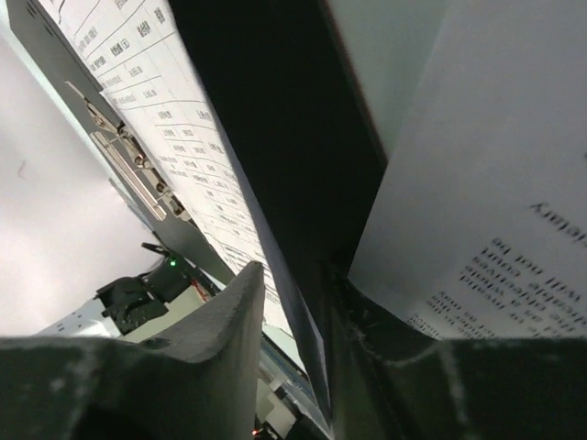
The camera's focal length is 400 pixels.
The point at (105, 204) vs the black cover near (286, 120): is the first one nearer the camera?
no
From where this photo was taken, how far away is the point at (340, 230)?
12 centimetres
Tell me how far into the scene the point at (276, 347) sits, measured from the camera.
52 centimetres
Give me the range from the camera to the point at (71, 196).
82 centimetres
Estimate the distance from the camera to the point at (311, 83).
8 centimetres
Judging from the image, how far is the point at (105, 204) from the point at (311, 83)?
91 centimetres
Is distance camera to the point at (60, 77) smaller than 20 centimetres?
no
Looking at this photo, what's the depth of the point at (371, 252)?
12 centimetres
